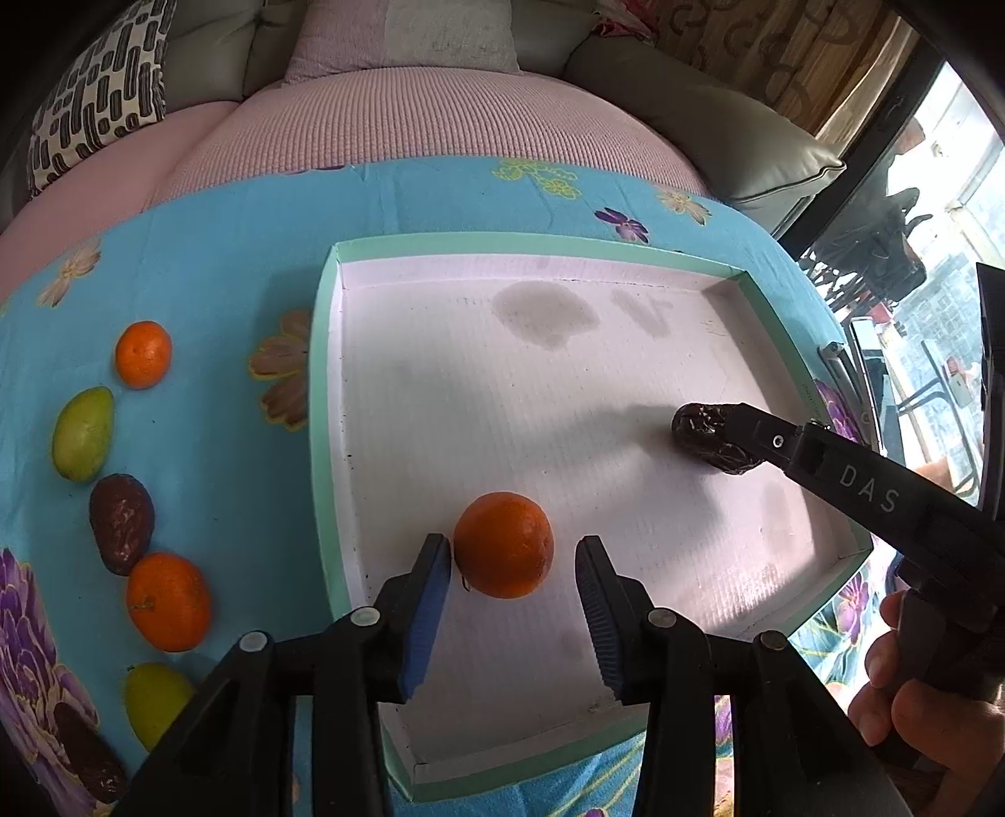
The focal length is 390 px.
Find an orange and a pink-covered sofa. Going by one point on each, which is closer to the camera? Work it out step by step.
Orange: pixel (503, 544), depth ≈ 11.2 cm
Pink-covered sofa: pixel (401, 119), depth ≈ 28.1 cm
Compare the depths: 11.2 < 28.1
Answer: orange
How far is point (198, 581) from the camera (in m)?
0.10
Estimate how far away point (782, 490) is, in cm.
19.2
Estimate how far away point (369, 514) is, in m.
0.14
